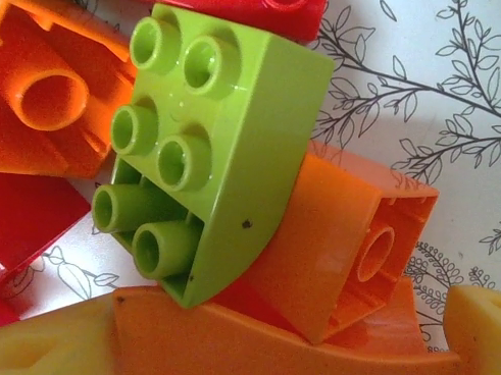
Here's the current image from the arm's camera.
### A horizontal line sweeps down the photo from the top edge. Which of the green lego at <220, 156> or the curved orange lego at <271, 350> does it touch first?
The green lego.

### Which of the curved orange lego at <271, 350> or the green lego at <220, 156> sits with a smaller gap to the image's upper border?
The green lego.

